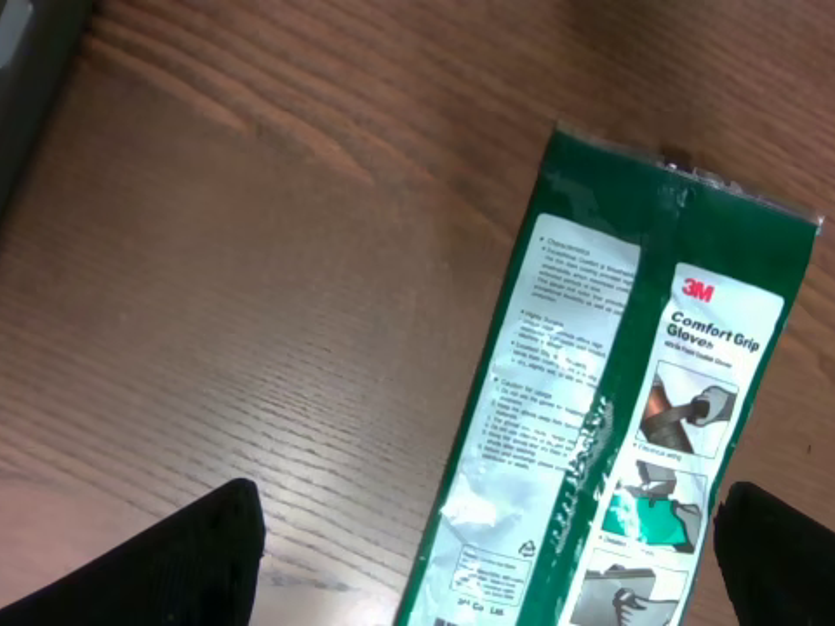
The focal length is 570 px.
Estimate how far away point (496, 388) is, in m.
0.26
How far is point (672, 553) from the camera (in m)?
0.27
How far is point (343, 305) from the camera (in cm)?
26.3
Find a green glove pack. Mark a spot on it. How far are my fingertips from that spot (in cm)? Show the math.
Where the fingertips would meet: pixel (480, 513), depth ~ 9.5 cm
Green glove pack: pixel (658, 266), depth ~ 26.3 cm
Ahead = object depth - fingertip depth = 26.3 - 9.5 = 16.8 cm
Right of the fingertips ~ 8.1 cm
Down from the fingertips ~ -5.6 cm
Total distance = sqrt(ahead**2 + right**2 + down**2) = sqrt(16.8**2 + 8.1**2 + (-5.6)**2) = 19.5 cm
